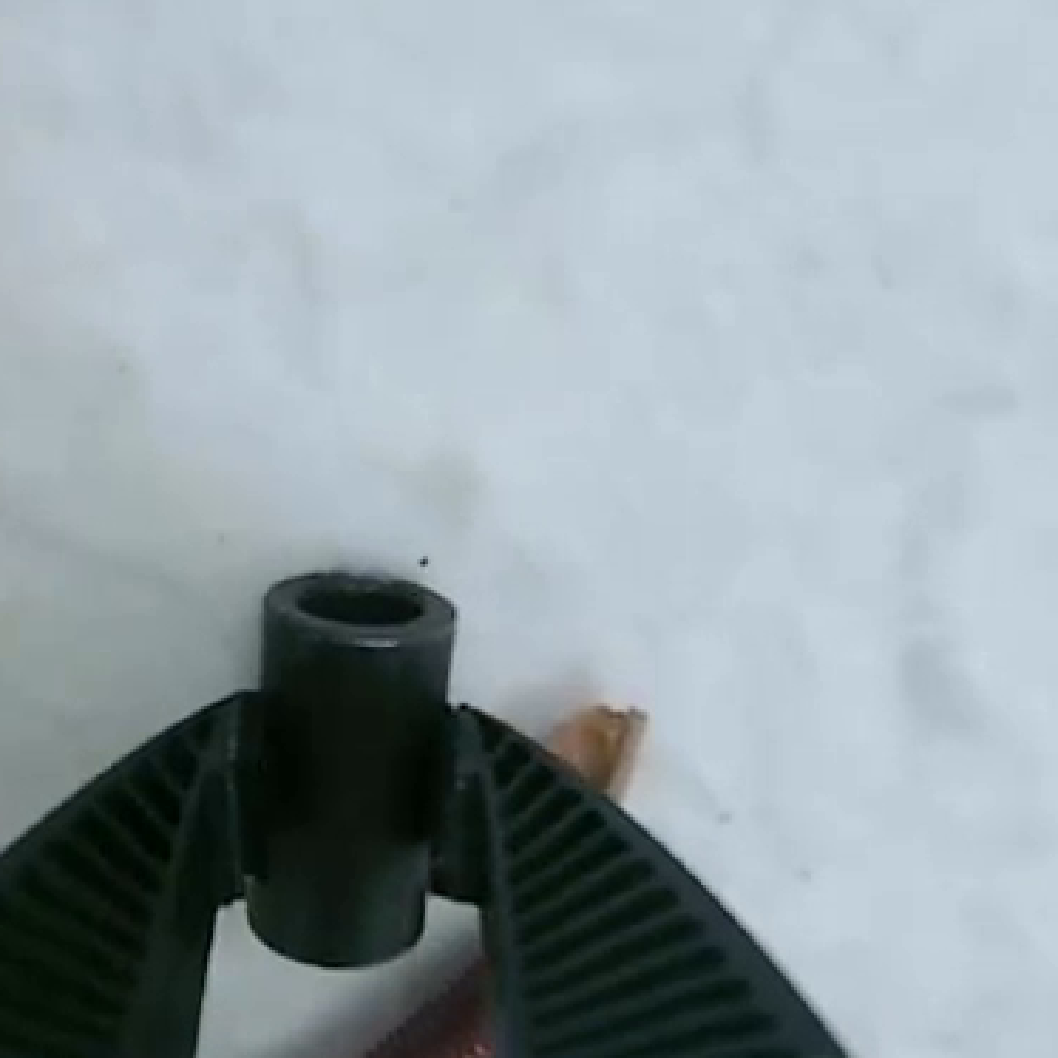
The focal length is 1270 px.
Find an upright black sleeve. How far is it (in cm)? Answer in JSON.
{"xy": [358, 642], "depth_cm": 12.4}
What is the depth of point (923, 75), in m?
0.134
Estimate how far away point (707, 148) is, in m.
0.136
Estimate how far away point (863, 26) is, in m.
0.133
